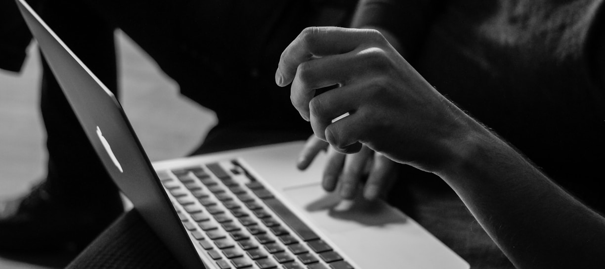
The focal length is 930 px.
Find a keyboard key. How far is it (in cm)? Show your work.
Location: (291, 220)
Endpoints: (265, 199), (313, 239)
Apparent size = √((313 - 265)² + (239 - 199)²) = 62 px
True size ≈ 5.4 cm
Depth = focal length · true size / apparent size = 930 · 5.4 / 62 = 81.0 cm
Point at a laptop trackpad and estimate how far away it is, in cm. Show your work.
Location: (341, 209)
Endpoints: (285, 196), (404, 222)
Apparent size = √((404 - 285)² + (222 - 196)²) = 122 px
True size ≈ 10.8 cm
Depth = focal length · true size / apparent size = 930 · 10.8 / 122 = 82.3 cm
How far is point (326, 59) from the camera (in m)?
0.620
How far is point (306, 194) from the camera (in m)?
0.855
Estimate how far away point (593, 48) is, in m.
0.803
